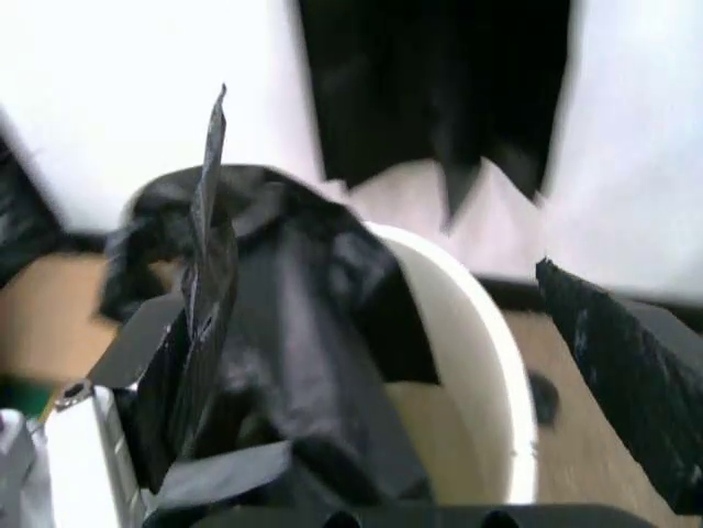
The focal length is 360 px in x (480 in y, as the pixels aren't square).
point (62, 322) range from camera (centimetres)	59.5
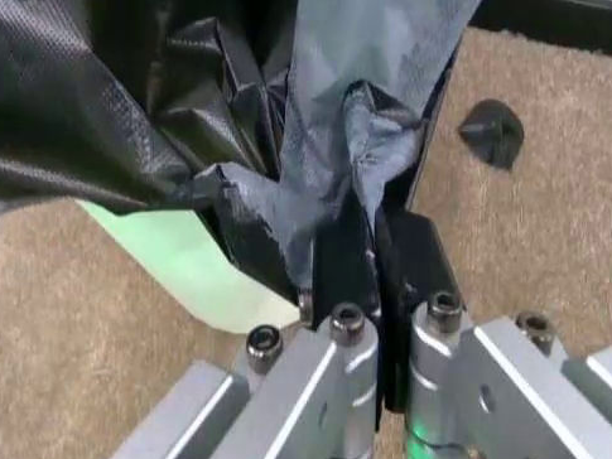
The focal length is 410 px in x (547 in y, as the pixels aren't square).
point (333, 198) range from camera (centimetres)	13.3
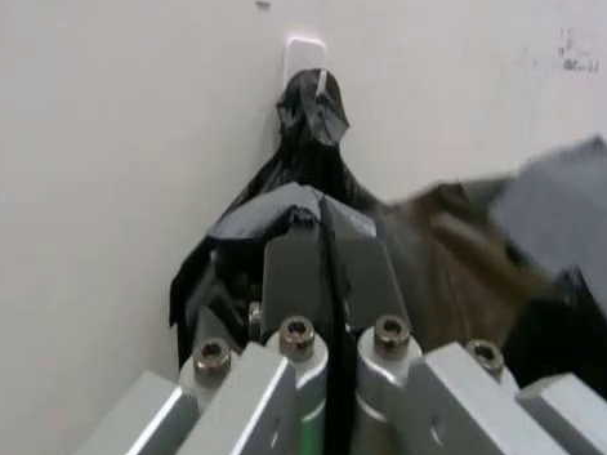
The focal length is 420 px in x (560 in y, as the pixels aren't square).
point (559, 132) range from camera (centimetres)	74.6
